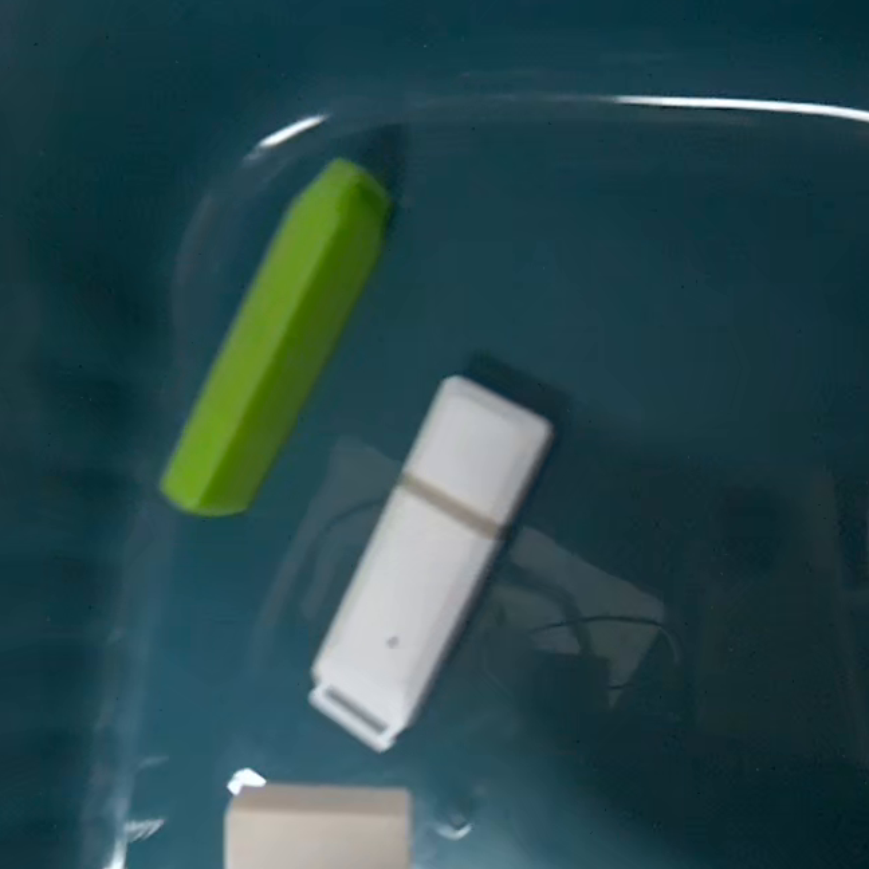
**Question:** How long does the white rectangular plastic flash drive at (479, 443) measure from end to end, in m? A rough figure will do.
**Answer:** 0.05

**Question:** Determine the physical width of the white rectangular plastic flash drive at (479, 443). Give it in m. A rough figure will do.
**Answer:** 0.02

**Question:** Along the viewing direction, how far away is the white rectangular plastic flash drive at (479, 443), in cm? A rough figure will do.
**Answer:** 14

